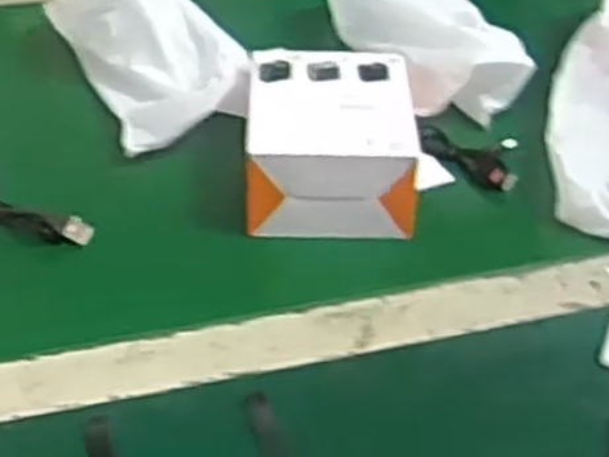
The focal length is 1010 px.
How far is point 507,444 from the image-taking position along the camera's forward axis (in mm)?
486

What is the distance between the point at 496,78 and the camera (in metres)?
0.695

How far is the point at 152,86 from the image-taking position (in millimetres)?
684

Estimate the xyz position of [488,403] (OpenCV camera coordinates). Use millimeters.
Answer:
(93, 88, 509)

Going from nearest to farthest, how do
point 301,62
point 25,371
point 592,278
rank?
point 25,371 < point 592,278 < point 301,62

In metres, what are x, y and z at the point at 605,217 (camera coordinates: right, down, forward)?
(0.183, -0.007, 0.615)

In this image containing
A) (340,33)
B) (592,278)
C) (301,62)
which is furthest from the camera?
(340,33)

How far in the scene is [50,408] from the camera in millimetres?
499

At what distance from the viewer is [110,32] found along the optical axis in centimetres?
70.4

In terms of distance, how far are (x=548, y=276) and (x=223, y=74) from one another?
245 mm

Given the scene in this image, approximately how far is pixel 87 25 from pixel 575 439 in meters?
0.444

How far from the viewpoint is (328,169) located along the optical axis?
588 mm

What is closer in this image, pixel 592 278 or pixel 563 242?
pixel 592 278

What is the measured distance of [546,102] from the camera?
2.260 ft

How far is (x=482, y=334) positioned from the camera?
54.7cm

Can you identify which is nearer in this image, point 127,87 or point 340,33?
point 127,87

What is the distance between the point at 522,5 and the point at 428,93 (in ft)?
0.944

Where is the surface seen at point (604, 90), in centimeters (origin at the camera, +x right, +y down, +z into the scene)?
(20.5, -9.4, 69.4)

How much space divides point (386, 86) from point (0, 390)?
293 mm

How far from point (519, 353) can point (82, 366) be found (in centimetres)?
23.0

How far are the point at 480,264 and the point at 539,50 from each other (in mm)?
187

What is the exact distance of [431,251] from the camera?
703 millimetres

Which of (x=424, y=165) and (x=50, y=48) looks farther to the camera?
(x=50, y=48)
